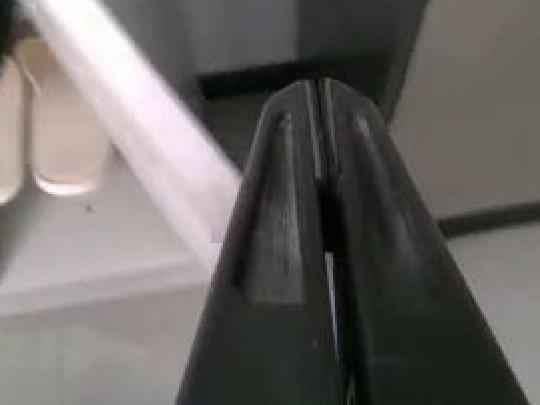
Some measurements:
Find the depth of the spot at pixel (441, 120).
A) 43.4 inches
B) 20.8 inches
C) 90.7 inches
B

I want to know how far the spot at pixel (264, 8) is from the camera.
A) 33.8 inches
B) 20.7 inches
A

How far is it from the spot at pixel (531, 344) over to the spot at pixel (94, 362)?
A) 25.1 inches
B) 13.0 inches
A

Relative to the camera, is the spot at pixel (511, 18) nearer than the spot at pixel (531, 344)?
A) No
B) Yes
B

